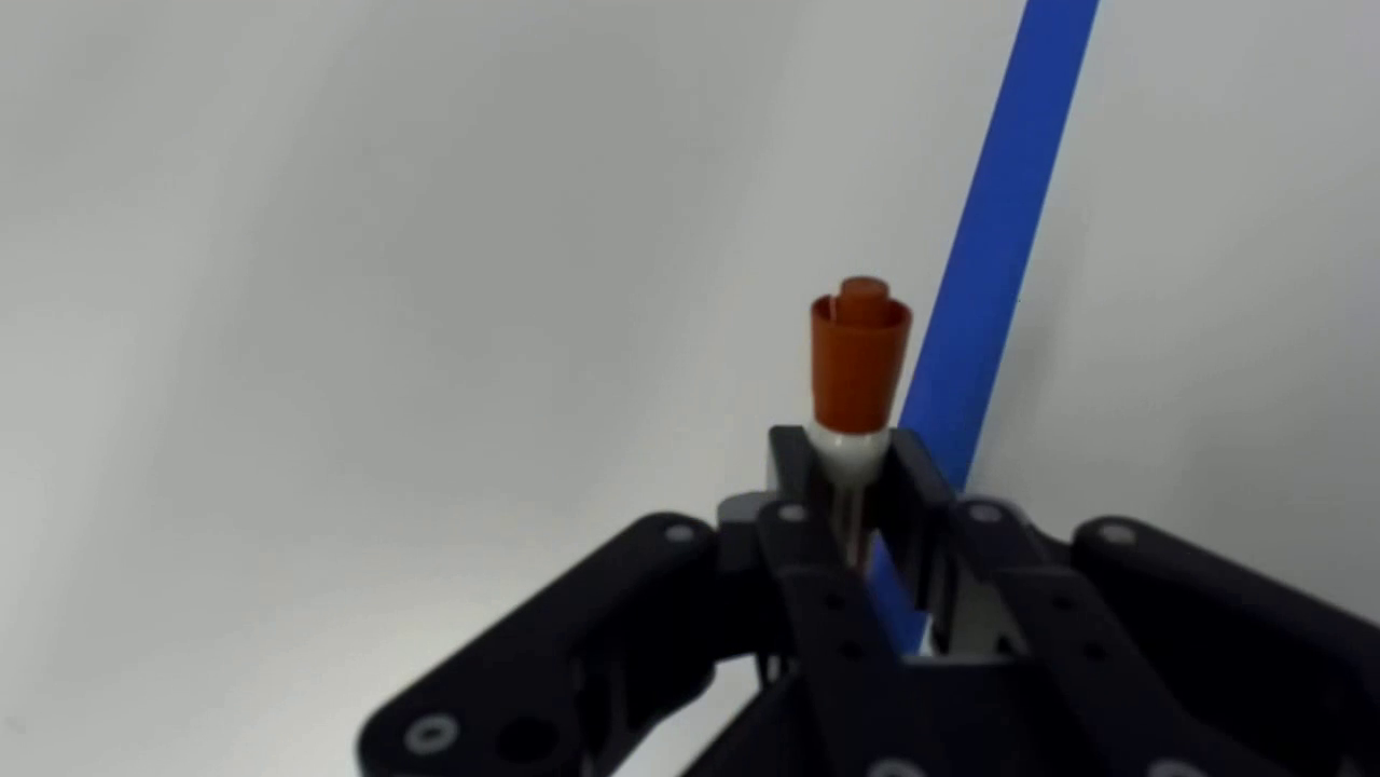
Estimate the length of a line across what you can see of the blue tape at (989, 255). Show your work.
Actual span ≈ 2.3 cm
Opposite edges: (959, 225), (1030, 245)
Apparent span = √((1030 − 959)² + (245 − 225)²) = 74 px
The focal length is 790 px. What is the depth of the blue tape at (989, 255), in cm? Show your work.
Depth = focal length × actual span / apparent span = 790 × 2.3 / 74 = 24.6 cm
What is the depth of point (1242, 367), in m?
0.234
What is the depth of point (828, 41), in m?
0.287
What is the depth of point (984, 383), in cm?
24.3
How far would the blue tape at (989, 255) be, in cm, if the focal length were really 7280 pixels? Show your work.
Depth = focal length × actual span / apparent span = 7280 × 2.3 / 74 = 226.3 cm
